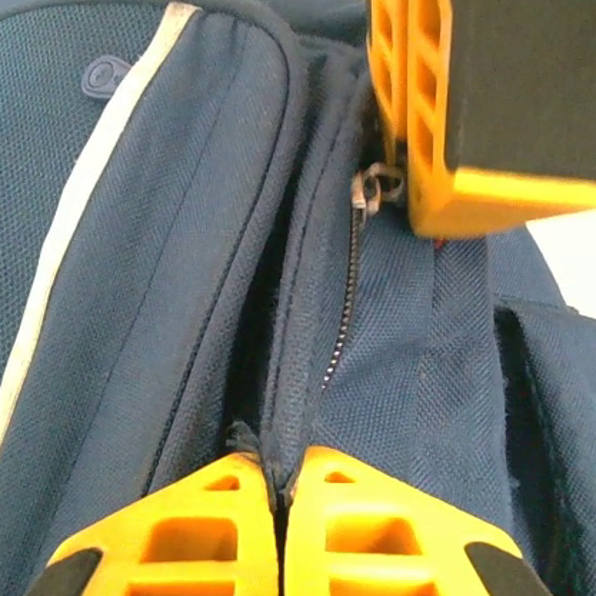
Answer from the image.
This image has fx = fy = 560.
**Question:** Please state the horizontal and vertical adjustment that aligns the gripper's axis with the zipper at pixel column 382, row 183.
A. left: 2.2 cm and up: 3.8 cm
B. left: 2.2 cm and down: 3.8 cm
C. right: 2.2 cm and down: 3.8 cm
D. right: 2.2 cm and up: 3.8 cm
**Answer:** D. right: 2.2 cm and up: 3.8 cm

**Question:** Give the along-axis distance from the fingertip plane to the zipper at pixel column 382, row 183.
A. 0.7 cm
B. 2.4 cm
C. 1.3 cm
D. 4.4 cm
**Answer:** D. 4.4 cm

